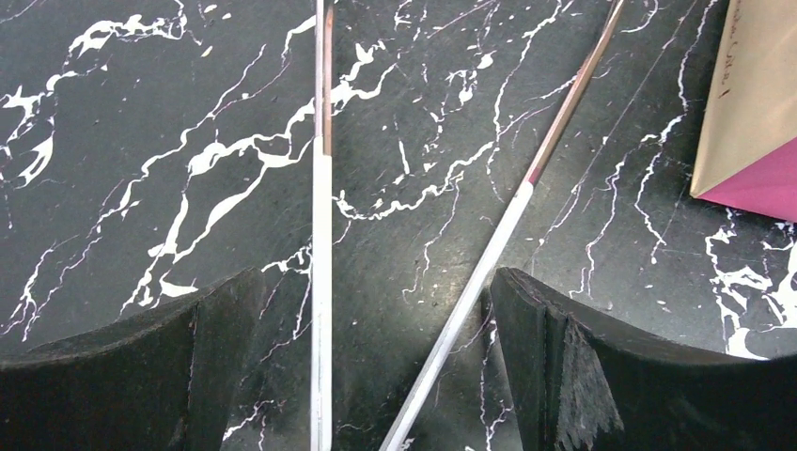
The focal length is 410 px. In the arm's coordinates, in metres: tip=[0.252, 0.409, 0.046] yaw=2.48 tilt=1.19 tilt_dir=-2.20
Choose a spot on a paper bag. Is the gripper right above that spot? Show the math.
Paper bag: pixel (745, 164)
Where the gripper would land: (385, 289)
Error right in the image ≈ 0.133 m
Error up in the image ≈ 0.035 m
Image right, in the arm's axes = (cos(yaw), sin(yaw)) = (cos(2.48), sin(2.48)) = (-0.789, 0.614)
Image up, in the arm's axes = (-sin(yaw), cos(yaw)) = (-0.614, -0.789)
Move = error right * image right + error up * image up = 0.133 * (-0.789, 0.614) + 0.035 * (-0.614, -0.789) = (-0.126, 0.054) m
New position = tip + move = (0.252, 0.409) + (-0.126, 0.054) = (0.126, 0.463) m
Distance to move = sqrt((-0.126)^2 + 0.054^2) = 0.137 m
Lined up (within 0.02 m)? 0.137 >= 0.02, so no
